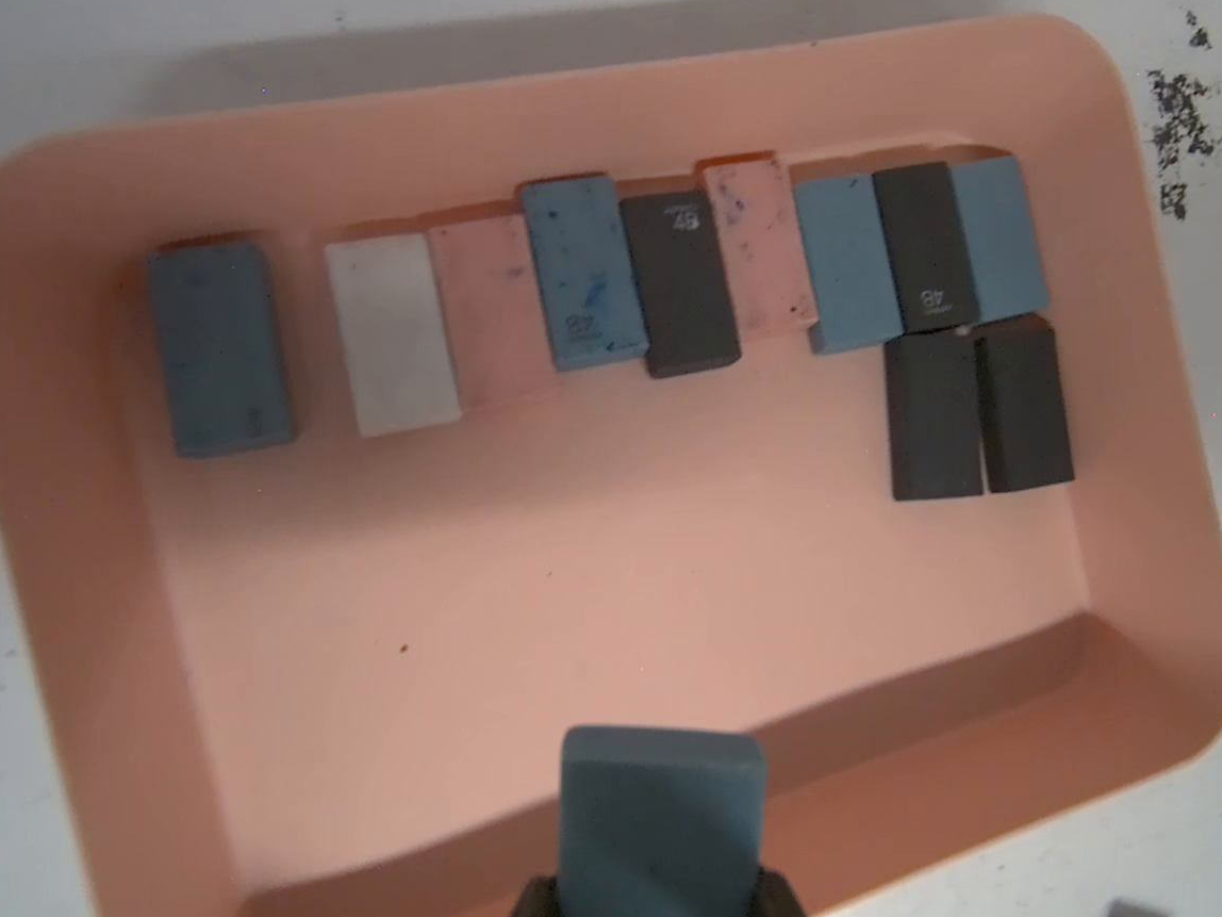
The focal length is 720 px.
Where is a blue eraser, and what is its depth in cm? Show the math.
Position in the image: (836, 202)
Opposite edges: (837, 178), (858, 347)
Span in the image = sqrt((858 - 837)^2 + (347 - 178)^2) = 170 px
Actual span: about 4.5 cm
Distance = focal length * actual span / span in the image = 720 * 4.5 / 170 = 19.1 cm
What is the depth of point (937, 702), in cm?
21.6
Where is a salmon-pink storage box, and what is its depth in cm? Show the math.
Position in the image: (331, 624)
Opposite edges: (36, 666), (1190, 402)
Span in the image = sqrt((1190 - 36)^2 + (666 - 402)^2) = 1184 px
Actual span: about 27.1 cm
Distance = focal length * actual span / span in the image = 720 * 27.1 / 1184 = 16.5 cm
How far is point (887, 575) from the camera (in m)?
0.213
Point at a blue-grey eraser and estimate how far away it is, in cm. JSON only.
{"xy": [665, 792], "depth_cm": 8.7}
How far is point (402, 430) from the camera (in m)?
0.184
